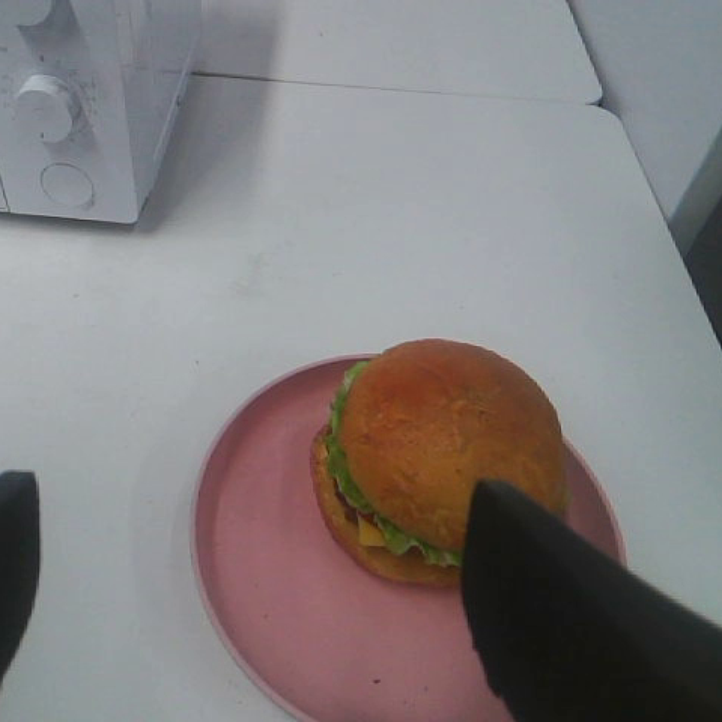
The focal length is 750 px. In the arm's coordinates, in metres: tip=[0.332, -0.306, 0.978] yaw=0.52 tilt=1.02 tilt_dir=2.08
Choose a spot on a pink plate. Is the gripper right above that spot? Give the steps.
Pink plate: at (276, 588)
Spot straight below the gripper: below the picture
Error right in the picture: about 0.016 m
Error up in the picture: about 0.076 m
Picture right, in the arm's axes = (cos(yaw), sin(yaw)) = (cos(0.52), sin(0.52)) = (0.868, 0.497)
Picture up, in the arm's axes = (-sin(yaw), cos(yaw)) = (-0.497, 0.868)
Move = error right * picture right + error up * picture up = 0.016 * (0.868, 0.497) + 0.076 * (-0.497, 0.868) = (-0.024, 0.074) m
New position = tip + move = (0.332, -0.306) + (-0.024, 0.074) = (0.308, -0.232) m
Length of the move = sqrt((-0.024)^2 + 0.074^2) = 0.078 m
Lined up (within 0.02 m)? 0.078 >= 0.02, so no
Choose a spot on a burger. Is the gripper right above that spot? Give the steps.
Burger: at (441, 453)
Spot straight below the gripper: below the picture
Error right in the picture: about 0.080 m
Error up in the picture: about 0.100 m
Picture right, in the arm's axes = (cos(yaw), sin(yaw)) = (cos(0.52), sin(0.52)) = (0.868, 0.497)
Picture up, in the arm's axes = (-sin(yaw), cos(yaw)) = (-0.497, 0.868)
Move = error right * picture right + error up * picture up = 0.080 * (0.868, 0.497) + 0.100 * (-0.497, 0.868) = (0.020, 0.127) m
New position = tip + move = (0.332, -0.306) + (0.020, 0.127) = (0.352, -0.179) m
Length of the move = sqrt(0.020^2 + 0.127^2) = 0.129 m
Lined up (within 0.02 m)? 0.129 >= 0.02, so no
